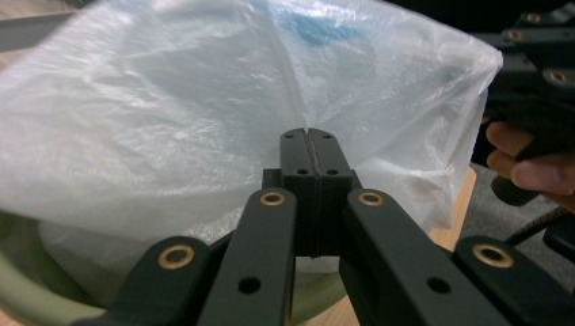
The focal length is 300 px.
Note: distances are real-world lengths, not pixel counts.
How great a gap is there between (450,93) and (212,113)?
105 mm

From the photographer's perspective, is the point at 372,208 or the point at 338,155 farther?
the point at 338,155

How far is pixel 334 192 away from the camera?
84 millimetres

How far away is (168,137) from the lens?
131mm

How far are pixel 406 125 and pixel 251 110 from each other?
0.068 meters

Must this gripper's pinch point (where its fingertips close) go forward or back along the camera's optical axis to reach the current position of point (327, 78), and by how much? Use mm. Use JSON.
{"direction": "forward", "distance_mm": 21}

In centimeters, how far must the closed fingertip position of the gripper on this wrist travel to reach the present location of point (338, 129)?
2.6

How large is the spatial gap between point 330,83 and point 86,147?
0.107 m

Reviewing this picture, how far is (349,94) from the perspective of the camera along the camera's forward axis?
0.414 ft

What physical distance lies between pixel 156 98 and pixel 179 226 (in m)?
0.060

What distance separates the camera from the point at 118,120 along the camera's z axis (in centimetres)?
13.1

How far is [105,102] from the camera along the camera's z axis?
134 millimetres

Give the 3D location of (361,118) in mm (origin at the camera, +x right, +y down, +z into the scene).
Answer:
(31, -19, 125)

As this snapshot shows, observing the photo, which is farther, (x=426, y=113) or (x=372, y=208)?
(x=426, y=113)

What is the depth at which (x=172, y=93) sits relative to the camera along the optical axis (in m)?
0.137

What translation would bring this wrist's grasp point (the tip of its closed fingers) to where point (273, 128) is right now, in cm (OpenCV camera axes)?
(-1.1, -1.1, 2.5)

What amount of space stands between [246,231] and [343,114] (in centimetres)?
7.9

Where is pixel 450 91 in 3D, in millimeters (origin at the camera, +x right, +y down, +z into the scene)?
(69, -30, 124)

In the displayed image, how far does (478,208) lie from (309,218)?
60.11 inches

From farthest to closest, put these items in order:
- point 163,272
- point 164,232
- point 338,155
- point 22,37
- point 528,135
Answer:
point 22,37
point 528,135
point 164,232
point 338,155
point 163,272

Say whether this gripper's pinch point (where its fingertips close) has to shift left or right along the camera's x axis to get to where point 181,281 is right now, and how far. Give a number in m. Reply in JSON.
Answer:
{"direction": "left", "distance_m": 0.024}

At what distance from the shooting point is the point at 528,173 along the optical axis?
0.523ft

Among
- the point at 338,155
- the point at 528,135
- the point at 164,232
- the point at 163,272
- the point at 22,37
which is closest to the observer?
the point at 163,272

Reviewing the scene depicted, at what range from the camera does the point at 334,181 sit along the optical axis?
0.083 m

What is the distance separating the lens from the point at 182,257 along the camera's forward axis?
0.060m

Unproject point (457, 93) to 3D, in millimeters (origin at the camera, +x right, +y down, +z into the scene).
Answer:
(72, -30, 124)

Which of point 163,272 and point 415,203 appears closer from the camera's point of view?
point 163,272
